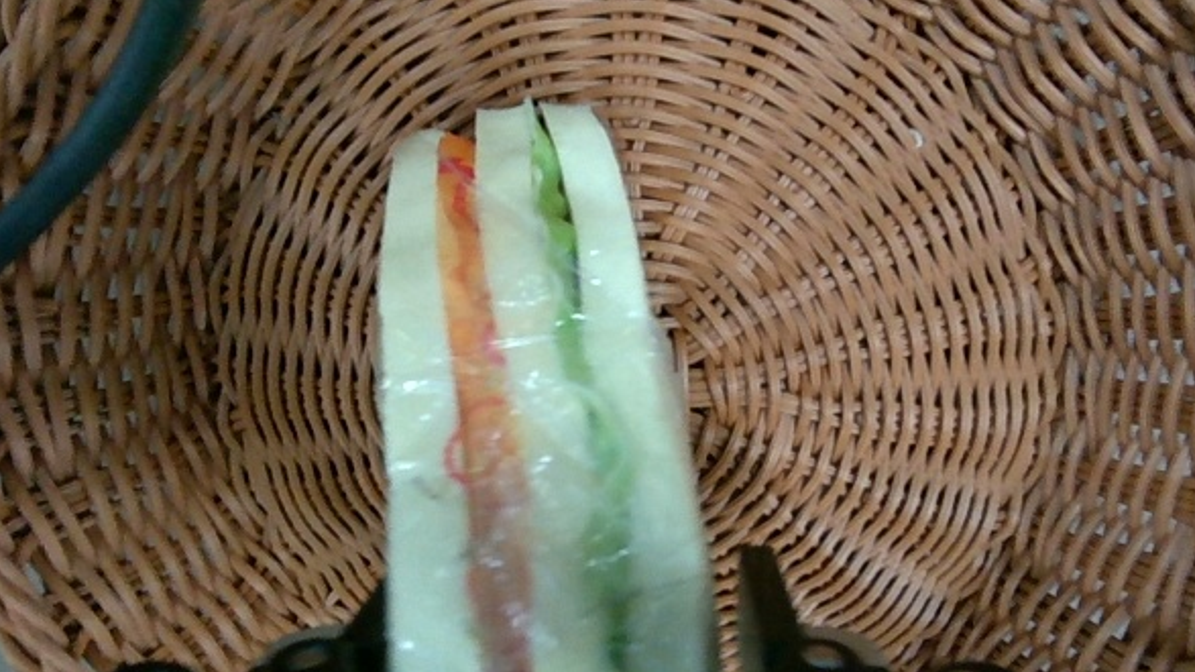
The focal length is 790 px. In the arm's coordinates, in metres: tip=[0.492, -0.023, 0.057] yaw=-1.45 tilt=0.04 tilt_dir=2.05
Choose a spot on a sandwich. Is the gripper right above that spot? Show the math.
Sandwich: at (536, 479)
Where the gripper would land: (594, 579)
Error right in the image ~ -0.006 m
Error up in the image ~ 0.033 m
Image right, in the arm's axes = (cos(yaw), sin(yaw)) = (cos(-1.45), sin(-1.45)) = (0.121, -0.993)
Image up, in the arm's axes = (-sin(yaw), cos(yaw)) = (0.993, 0.121)
Move = error right * image right + error up * image up = -0.006 * (0.121, -0.993) + 0.033 * (0.993, 0.121) = (0.032, 0.010) m
Goal = tip + move = (0.492, -0.023) + (0.032, 0.010) = (0.524, -0.013) m
Distance to move = sqrt(0.032**2 + 0.010**2) = 0.034 m
Lined up (within 0.02 m)? 0.034 >= 0.02, so no
